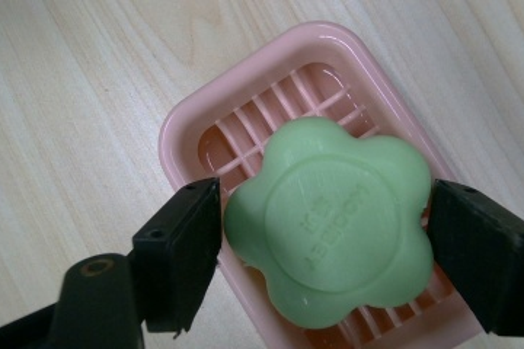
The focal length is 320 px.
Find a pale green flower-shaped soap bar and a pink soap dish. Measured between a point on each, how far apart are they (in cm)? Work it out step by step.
Pale green flower-shaped soap bar: at (322, 215), depth ≈ 9.0 cm
Pink soap dish: at (312, 76), depth ≈ 11.9 cm
Offset in the image plane ≈ 4.9 cm
Depth offset = 11.9 - 9.0 = 2.9 cm
Straight-line distance = √(offset in the image plane² + depth offset²) = √(4.9² + 2.9²) = 5.7 cm
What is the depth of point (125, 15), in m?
0.15
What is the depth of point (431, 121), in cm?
13.7
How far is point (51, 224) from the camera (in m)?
0.16
